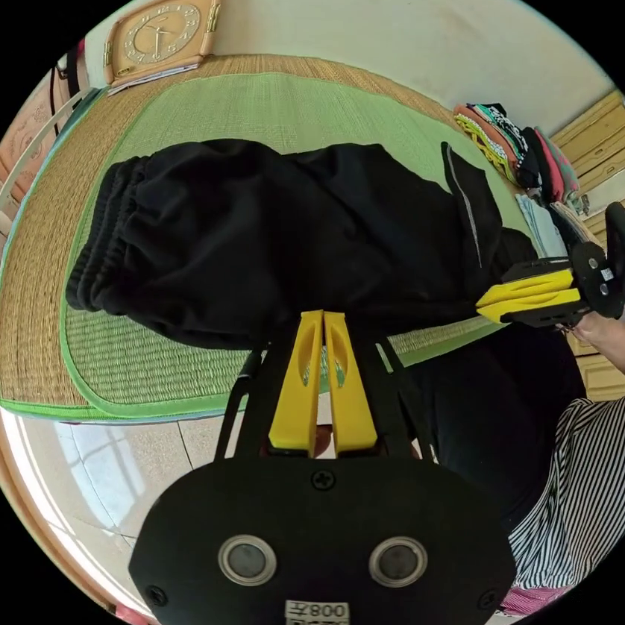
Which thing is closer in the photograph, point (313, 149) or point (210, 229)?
point (210, 229)

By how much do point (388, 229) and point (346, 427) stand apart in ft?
0.923

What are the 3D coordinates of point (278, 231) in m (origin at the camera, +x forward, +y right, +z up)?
(0.233, -0.040, 0.093)

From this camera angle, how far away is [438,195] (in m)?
0.344

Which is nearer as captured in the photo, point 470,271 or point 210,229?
point 210,229

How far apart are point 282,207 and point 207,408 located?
0.243 meters

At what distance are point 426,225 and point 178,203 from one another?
363mm

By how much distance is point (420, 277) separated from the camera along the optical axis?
0.915 feet

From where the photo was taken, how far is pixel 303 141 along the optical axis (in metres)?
0.314

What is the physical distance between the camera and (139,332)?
0.193 metres

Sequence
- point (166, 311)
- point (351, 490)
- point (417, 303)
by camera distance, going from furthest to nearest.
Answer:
point (417, 303), point (166, 311), point (351, 490)

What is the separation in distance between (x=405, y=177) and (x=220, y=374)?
415mm

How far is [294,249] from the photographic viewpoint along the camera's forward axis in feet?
0.776

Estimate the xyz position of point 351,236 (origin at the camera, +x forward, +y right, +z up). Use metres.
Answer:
(0.259, 0.049, 0.098)

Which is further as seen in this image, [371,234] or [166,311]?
[371,234]

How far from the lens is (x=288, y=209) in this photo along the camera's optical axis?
0.788ft

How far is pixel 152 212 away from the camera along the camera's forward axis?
0.194 meters

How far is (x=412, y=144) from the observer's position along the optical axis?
0.410 m

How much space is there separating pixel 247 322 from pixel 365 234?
19.0 centimetres

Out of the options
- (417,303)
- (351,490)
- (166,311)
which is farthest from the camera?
(417,303)

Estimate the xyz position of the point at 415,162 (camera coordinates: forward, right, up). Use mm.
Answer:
(385, 233, 354)

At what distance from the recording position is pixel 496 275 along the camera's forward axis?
1.129 feet

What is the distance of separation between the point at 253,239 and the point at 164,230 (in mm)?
109
